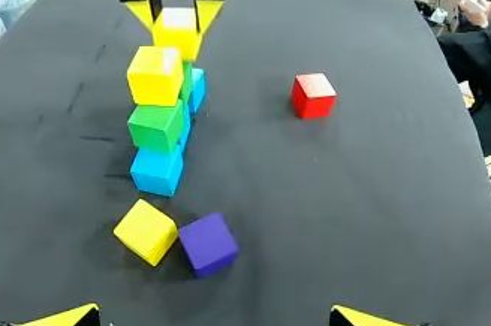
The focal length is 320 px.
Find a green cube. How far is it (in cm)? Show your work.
Location: (154, 124)
Edge pixels: (155, 106), (155, 150)
Size in the image = 150 − 106 = 44 px
Actual size ≈ 3.1 cm
Distance = focal length × actual size ÷ size in the image = 320 × 3.1 ÷ 44 = 22.5 cm
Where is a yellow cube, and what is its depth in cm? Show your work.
Location: (147, 232)
Edge pixels: (126, 215), (169, 248)
Size in the image = √((169 − 126)² + (248 − 215)²) = 54 px
Actual size ≈ 3.6 cm
Distance = focal length × actual size ÷ size in the image = 320 × 3.6 ÷ 54 = 21.3 cm
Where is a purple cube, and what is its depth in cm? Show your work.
Location: (210, 247)
Edge pixels: (188, 254), (229, 234)
Size in the image = √((229 − 188)² + (254 − 234)²) = 46 px
Actual size ≈ 3.0 cm
Distance = focal length × actual size ÷ size in the image = 320 × 3.0 ÷ 46 = 20.9 cm
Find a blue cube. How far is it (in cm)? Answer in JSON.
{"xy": [157, 172], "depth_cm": 22.3}
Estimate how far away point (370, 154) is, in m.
0.26
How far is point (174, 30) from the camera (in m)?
0.20
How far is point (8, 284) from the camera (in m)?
0.21
